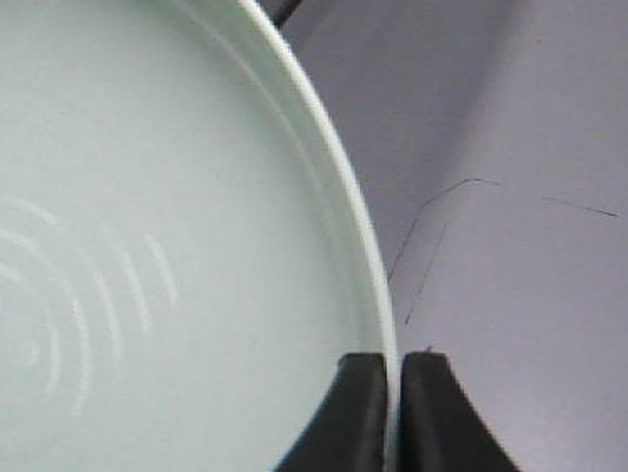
Camera-to-spot at pixel (540, 30) range in m? roughly 2.09 meters
Pick the farther one: the spot at pixel (293, 186) or the spot at pixel (449, 139). the spot at pixel (449, 139)
Depth estimate for the spot at pixel (206, 67), please. Report lengths in m. roughly 0.15 meters
Guess how far the spot at pixel (586, 171) is from the lens. Report lengths in m. roughly 1.70 meters
Q: distance between the spot at pixel (427, 39) and the spot at pixel (449, 139) in m? roughly 0.41 meters
How much distance lies between the spot at pixel (293, 186) and the spot at pixel (206, 67), point to point in m? roughly 0.03 meters
In the actual world, the spot at pixel (586, 171) is how far from the spot at pixel (540, 30) in m? roughly 0.56 meters
What is the distance between the camera and the spot at pixel (427, 39) in m? roughly 2.06 meters
